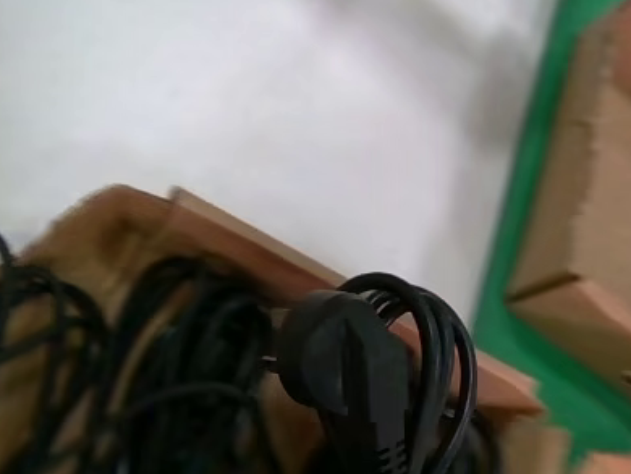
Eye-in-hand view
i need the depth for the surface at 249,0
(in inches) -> In this image, the depth of the surface at 249,0 is roughly 14.3 inches.
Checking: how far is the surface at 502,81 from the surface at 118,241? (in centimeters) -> In the real scene, the surface at 502,81 and the surface at 118,241 are separated by 29.4 centimeters, point to point.
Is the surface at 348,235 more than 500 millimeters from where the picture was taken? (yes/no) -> no
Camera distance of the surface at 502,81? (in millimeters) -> The surface at 502,81 sits 438 millimeters from the camera.
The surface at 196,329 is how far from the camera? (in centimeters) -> The surface at 196,329 appears at a camera distance of 25.1 centimeters.
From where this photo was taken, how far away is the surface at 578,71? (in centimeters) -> The surface at 578,71 has a depth from the camera of 42.0 centimeters.
